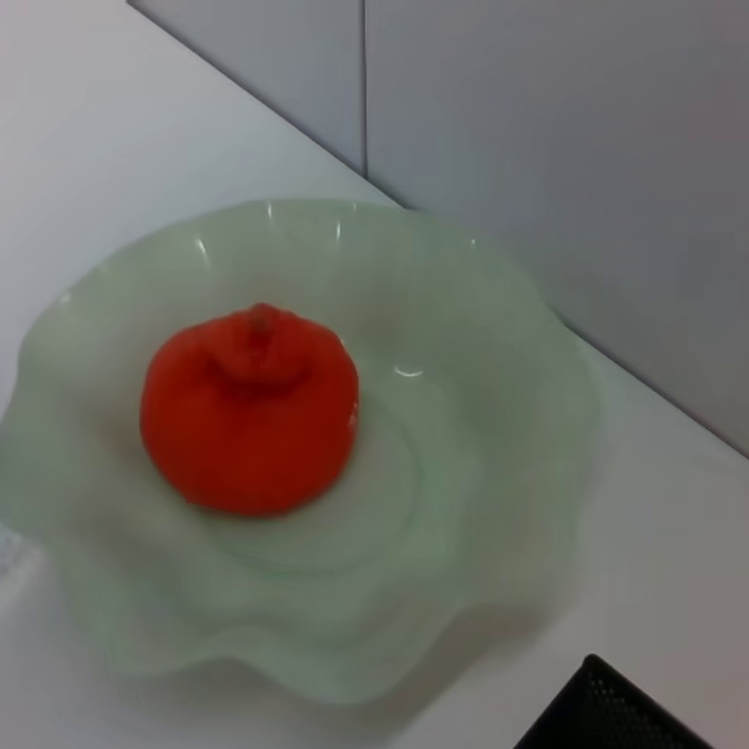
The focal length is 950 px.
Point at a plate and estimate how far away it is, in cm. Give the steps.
Pixel: (447, 516)
Opposite edges: (10, 406), (578, 485)
Apparent size = √((578 - 10)² + (485 - 406)²) = 573 px
Actual size ≈ 20.5 cm
Distance from the camera = focal length × actual size / apparent size = 950 × 20.5 / 573 = 34.0 cm
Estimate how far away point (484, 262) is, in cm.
39.2
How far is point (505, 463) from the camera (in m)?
0.369
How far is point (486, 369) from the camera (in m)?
0.387
